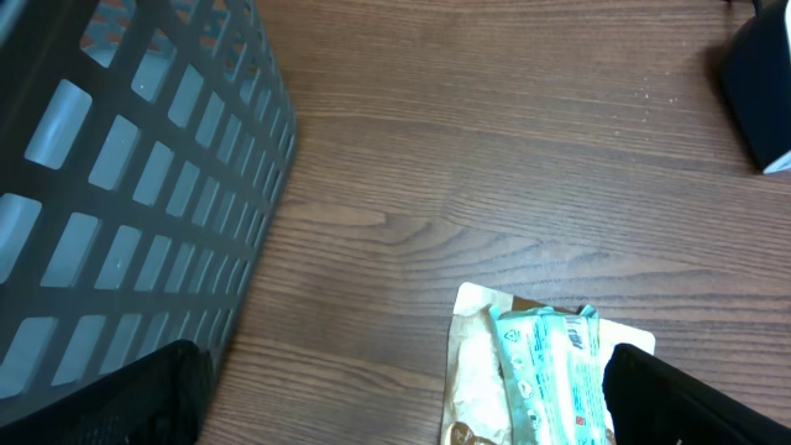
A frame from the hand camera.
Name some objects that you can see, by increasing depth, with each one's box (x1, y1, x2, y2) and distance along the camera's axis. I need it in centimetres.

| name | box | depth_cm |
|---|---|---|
| gray plastic basket | [0, 0, 295, 425] | 17.5 |
| teal plastic packet | [489, 307, 607, 445] | 27.9 |

